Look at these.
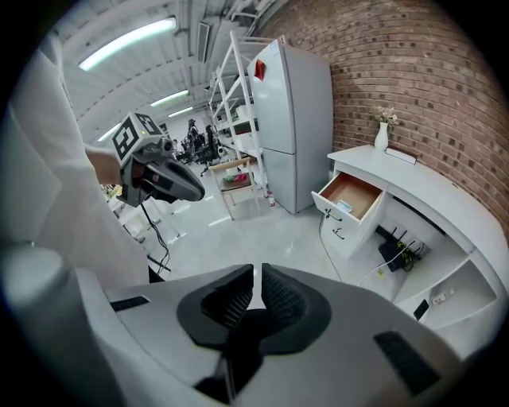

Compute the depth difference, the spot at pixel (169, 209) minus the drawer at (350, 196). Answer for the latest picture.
Approx. 143.3 cm
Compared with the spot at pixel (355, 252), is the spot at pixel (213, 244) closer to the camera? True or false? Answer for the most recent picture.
False
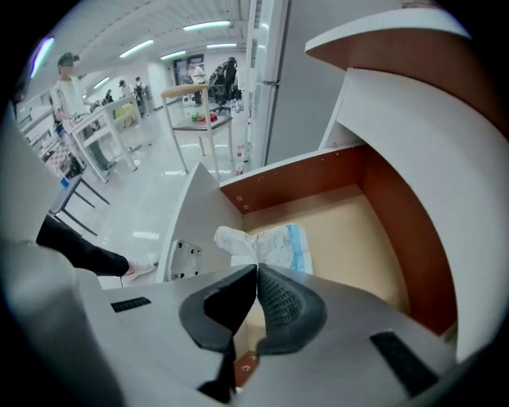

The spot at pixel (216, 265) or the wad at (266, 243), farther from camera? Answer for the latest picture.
The spot at pixel (216, 265)
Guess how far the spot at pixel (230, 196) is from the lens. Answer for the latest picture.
Approx. 24.7 cm
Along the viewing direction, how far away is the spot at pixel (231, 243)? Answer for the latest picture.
Approx. 13.2 cm
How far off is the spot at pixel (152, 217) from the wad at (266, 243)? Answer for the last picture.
Approx. 105.0 cm
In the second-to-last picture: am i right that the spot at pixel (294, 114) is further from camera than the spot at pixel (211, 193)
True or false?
False
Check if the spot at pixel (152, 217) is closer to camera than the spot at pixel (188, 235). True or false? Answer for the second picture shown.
False
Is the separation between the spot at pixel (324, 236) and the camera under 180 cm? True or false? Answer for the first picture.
True
